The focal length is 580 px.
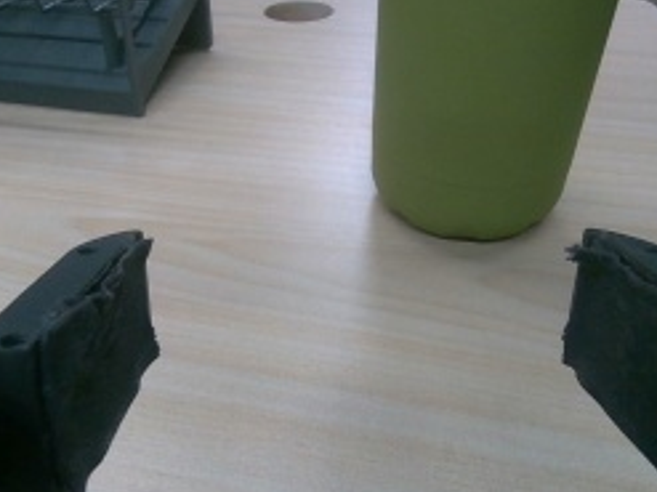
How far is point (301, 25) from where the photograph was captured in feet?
1.253

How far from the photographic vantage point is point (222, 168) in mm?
240

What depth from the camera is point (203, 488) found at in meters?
0.134

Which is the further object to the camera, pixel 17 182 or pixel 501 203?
pixel 17 182

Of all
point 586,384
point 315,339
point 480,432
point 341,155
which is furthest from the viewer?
point 341,155

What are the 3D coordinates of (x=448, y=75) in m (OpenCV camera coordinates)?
(0.035, -0.050, 0.167)

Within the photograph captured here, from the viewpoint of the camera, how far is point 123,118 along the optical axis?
275 mm

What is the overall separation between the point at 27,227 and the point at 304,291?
10.7cm

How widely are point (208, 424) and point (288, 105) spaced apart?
183 mm

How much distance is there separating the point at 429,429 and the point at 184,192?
133mm

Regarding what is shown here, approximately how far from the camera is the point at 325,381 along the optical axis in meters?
0.157

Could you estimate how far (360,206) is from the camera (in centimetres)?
22.1

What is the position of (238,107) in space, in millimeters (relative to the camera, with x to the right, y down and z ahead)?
(-45, -70, 286)

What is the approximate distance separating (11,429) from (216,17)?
37.9 cm

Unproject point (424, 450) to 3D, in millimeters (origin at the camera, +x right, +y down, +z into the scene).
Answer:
(23, 49, 142)

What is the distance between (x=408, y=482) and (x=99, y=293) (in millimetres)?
91

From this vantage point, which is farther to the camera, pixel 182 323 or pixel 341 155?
pixel 341 155

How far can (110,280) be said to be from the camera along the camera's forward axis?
80 millimetres

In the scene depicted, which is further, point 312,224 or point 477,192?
point 312,224

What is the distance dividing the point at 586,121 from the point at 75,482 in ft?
0.893

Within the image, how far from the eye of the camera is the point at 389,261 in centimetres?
19.6

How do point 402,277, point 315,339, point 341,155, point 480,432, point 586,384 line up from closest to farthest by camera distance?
point 586,384, point 480,432, point 315,339, point 402,277, point 341,155

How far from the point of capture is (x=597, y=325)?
0.092 m
